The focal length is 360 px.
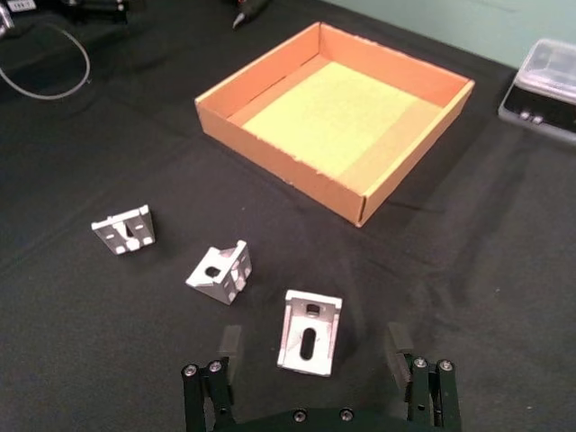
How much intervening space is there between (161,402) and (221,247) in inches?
4.70

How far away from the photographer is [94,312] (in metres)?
0.262

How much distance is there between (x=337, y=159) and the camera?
349mm

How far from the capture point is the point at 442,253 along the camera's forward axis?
28.8 centimetres

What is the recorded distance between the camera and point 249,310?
10.27 inches

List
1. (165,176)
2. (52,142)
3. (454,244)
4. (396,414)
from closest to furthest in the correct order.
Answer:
1. (396,414)
2. (454,244)
3. (165,176)
4. (52,142)

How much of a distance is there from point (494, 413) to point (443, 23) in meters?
0.747

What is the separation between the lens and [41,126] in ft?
1.278

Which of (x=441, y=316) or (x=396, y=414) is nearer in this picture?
(x=396, y=414)

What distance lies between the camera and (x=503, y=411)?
0.220 metres

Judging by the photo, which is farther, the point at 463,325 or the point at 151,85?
the point at 151,85

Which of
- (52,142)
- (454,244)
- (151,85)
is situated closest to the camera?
(454,244)

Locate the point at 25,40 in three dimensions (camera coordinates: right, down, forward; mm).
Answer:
(-365, -247, 490)

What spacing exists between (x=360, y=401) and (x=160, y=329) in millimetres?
145

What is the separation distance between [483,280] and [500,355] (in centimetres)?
5.6

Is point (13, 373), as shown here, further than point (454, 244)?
No

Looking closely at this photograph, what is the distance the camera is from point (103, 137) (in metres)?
0.377

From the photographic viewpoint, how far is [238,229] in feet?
0.998

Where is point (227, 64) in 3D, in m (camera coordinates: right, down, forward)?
(-0.078, -0.197, 0.456)

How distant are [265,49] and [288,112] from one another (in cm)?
14.1

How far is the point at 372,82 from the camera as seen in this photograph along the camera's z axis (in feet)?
1.398

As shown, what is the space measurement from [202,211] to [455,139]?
267 millimetres

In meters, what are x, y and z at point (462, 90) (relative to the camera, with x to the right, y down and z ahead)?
(0.175, -0.126, 0.352)
